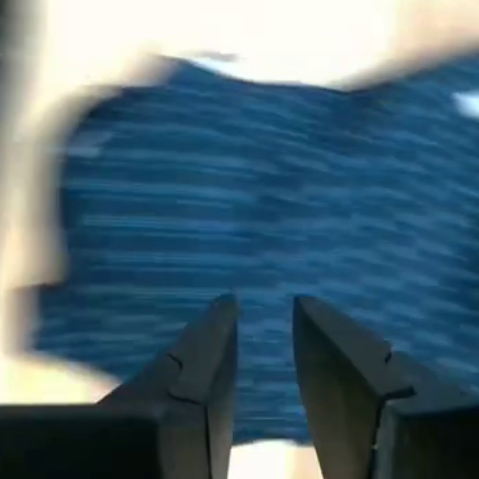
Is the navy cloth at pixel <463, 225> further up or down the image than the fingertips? up
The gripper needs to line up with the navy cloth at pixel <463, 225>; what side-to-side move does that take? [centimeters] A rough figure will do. right by 11 centimetres
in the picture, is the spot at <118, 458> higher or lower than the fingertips lower
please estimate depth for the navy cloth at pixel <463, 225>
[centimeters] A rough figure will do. 22 centimetres
